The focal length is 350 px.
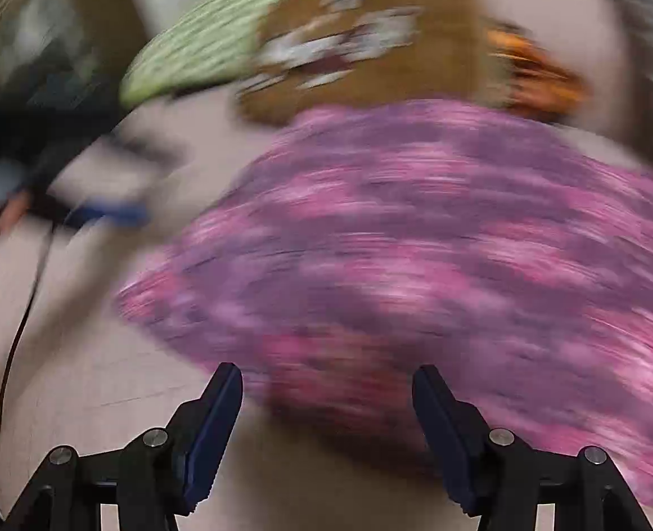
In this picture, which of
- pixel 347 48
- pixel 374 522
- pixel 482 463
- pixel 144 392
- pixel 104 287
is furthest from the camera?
pixel 347 48

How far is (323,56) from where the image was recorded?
1.367ft

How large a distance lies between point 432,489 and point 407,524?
20 mm

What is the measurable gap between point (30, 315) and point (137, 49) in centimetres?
105.6

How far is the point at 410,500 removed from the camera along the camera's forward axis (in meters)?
0.128

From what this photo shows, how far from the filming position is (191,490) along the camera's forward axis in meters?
0.063

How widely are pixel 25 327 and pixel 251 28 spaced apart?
525 mm

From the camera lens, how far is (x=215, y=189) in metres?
0.330

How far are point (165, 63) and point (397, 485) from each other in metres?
0.749

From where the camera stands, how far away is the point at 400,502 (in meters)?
0.128

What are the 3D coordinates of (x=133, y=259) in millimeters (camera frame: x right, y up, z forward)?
(-173, 7, 277)

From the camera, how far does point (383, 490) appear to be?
134 millimetres

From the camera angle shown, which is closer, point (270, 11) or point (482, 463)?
point (482, 463)

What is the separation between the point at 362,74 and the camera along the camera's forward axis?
1.172ft

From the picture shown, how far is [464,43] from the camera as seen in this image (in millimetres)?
305

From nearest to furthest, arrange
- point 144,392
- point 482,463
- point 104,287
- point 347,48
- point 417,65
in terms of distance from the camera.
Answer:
point 482,463 < point 144,392 < point 104,287 < point 417,65 < point 347,48

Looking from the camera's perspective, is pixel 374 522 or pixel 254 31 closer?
pixel 374 522

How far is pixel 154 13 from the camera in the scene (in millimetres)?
841

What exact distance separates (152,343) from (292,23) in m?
0.488

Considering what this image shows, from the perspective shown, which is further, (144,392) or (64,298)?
(64,298)

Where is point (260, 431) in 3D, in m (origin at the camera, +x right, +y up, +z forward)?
(-0.034, -0.085, 0.162)

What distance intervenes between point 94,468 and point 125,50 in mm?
1259

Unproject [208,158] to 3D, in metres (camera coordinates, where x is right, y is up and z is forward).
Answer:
(-0.141, 0.130, 0.388)
